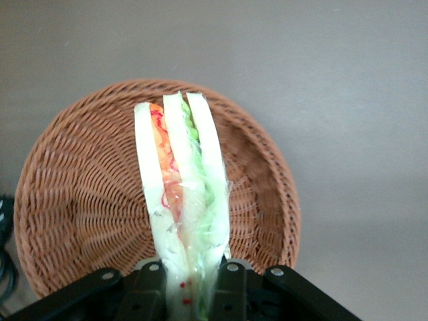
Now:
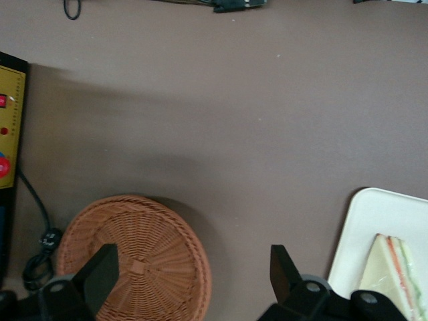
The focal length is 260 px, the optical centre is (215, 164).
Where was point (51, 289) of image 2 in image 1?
on the gripper
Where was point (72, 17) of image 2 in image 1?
out of view
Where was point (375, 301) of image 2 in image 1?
on the gripper
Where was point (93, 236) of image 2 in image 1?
[74, 188]
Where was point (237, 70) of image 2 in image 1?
out of view
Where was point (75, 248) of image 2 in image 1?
[45, 211]
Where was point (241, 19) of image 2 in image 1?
out of view
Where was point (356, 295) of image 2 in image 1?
on the gripper
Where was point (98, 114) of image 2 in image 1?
out of view
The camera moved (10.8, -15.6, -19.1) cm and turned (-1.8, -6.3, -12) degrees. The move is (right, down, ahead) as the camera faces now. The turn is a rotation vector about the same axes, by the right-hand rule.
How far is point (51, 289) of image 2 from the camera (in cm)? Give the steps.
Match in image 1: it moves with the camera, so can't triangulate
Depth ≈ 10.1 cm
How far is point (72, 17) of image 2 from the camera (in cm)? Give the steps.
Match in image 1: out of view, so can't triangulate
Depth ≈ 50.0 cm
